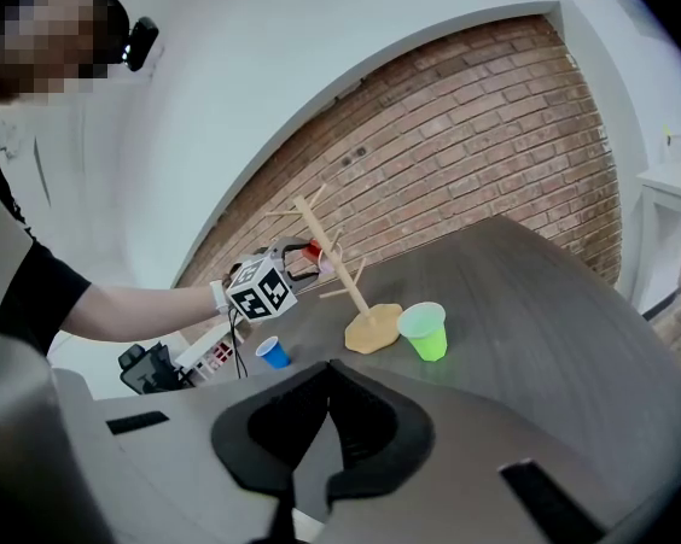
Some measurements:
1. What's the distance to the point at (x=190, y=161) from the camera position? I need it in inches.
30.3 in
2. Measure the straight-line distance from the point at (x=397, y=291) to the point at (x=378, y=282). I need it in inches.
5.1 in
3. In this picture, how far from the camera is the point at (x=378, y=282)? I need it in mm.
653 mm
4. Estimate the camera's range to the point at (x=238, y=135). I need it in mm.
623 mm
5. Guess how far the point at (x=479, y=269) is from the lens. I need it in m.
0.397 m
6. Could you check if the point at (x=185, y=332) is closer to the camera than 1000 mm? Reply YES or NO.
NO
